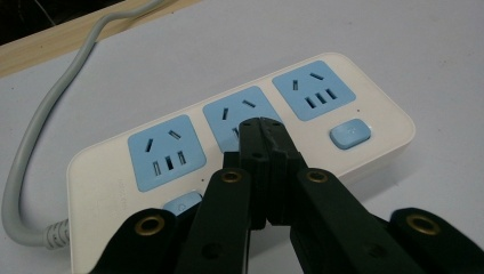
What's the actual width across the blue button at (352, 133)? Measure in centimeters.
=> 1.2 cm
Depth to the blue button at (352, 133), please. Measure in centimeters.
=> 11.6 cm
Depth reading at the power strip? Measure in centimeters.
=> 11.8 cm
